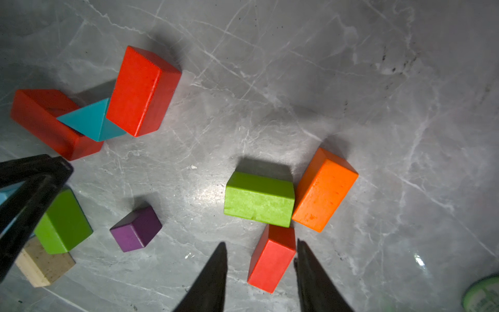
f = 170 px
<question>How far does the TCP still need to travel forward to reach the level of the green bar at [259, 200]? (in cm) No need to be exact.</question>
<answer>6 cm</answer>
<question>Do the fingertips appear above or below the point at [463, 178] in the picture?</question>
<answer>below</answer>
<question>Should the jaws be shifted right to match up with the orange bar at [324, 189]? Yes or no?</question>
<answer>yes</answer>
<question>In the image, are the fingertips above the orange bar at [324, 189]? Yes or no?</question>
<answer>no</answer>
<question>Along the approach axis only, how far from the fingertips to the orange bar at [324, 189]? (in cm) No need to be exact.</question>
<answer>5 cm</answer>
